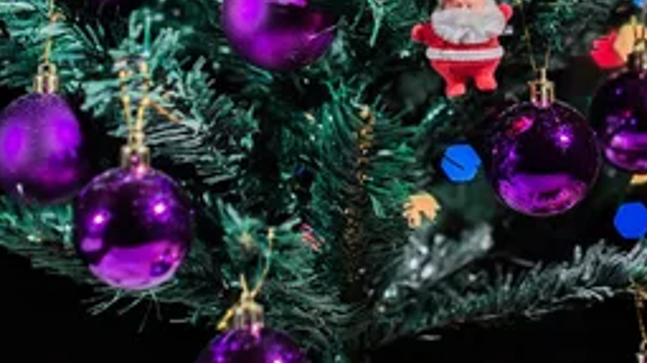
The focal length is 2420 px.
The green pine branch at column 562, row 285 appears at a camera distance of 1.099 m.
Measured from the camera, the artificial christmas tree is 1.005 m away.
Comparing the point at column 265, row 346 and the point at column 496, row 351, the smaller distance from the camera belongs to the point at column 265, row 346.
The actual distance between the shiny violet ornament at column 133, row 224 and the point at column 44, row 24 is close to 0.126 m.
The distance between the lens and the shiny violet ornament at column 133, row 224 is 0.959 m.
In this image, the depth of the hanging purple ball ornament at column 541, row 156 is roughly 1.035 m.
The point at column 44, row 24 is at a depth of 1.044 m.
